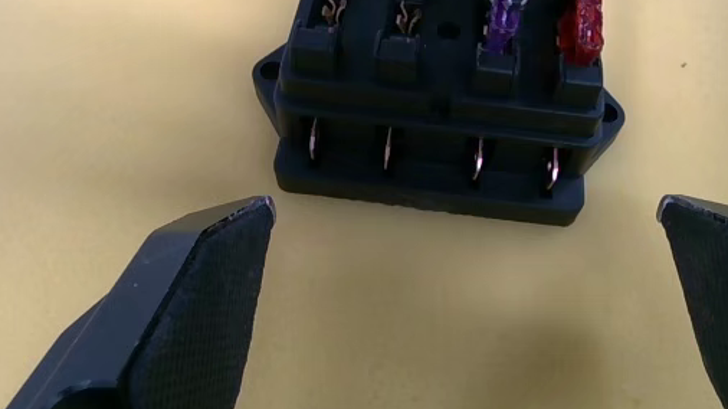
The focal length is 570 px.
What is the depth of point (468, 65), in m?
0.11
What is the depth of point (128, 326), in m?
0.06
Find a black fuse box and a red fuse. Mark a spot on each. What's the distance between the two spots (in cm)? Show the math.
Black fuse box: at (390, 105), depth ≈ 11.1 cm
Red fuse: at (581, 20), depth ≈ 10.8 cm
Difference in the image plane ≈ 4.0 cm
Depth difference = 11.1 - 10.8 = 0.3 cm
Distance = √(difference in the image plane² + depth difference²) = √(4.0² + 0.3²) = 4.0 cm
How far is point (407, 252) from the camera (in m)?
0.12
